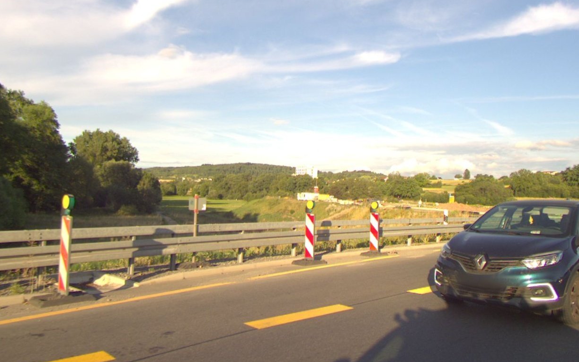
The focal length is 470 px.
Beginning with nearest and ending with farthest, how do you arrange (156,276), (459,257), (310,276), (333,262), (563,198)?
(459,257) → (563,198) → (156,276) → (310,276) → (333,262)

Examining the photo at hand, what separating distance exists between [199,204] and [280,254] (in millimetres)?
3557

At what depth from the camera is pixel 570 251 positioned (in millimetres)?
6173

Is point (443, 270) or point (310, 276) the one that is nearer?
point (443, 270)

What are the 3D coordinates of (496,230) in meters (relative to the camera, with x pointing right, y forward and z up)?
(2.99, 7.01, -0.69)

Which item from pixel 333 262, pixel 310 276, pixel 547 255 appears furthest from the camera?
pixel 333 262

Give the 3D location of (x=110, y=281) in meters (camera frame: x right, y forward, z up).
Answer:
(-3.32, 8.44, -1.79)

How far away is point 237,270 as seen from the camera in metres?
9.63

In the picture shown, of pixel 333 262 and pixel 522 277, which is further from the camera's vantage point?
pixel 333 262

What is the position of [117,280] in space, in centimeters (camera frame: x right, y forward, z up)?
(-310, 825, -173)

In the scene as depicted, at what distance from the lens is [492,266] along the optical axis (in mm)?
6250

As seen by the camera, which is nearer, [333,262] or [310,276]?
[310,276]

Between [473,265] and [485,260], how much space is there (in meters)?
0.20

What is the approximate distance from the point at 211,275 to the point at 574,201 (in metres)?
6.16

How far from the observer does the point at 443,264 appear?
6.90m

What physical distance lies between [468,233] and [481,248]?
0.69 meters

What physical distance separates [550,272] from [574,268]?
355 millimetres

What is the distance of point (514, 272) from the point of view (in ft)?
19.9

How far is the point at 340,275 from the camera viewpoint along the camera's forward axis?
942 cm

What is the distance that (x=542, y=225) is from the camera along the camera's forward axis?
322 inches

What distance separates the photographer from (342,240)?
625 inches

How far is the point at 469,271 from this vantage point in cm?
649

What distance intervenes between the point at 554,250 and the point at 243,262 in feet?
19.7
